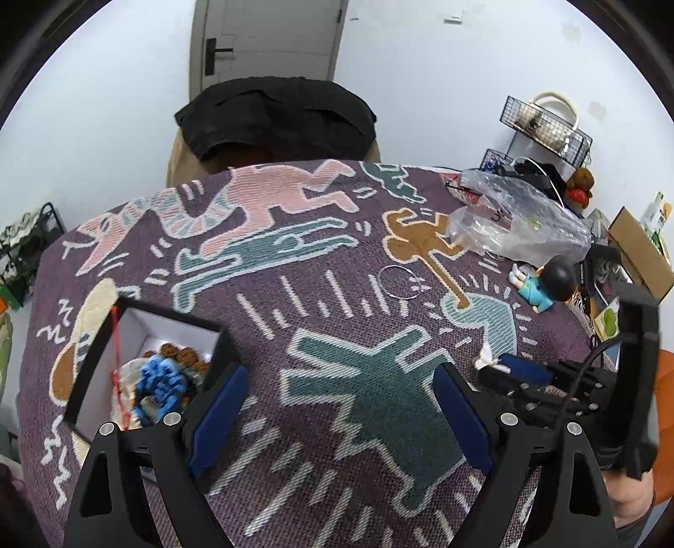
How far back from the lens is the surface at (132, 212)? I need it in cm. 27 centimeters
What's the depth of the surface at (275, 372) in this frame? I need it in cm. 20 centimeters
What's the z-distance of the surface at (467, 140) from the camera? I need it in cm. 76 centimeters
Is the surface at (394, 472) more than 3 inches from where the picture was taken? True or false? true
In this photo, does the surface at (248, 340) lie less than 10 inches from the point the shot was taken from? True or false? true
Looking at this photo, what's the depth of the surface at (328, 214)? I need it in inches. 14 inches
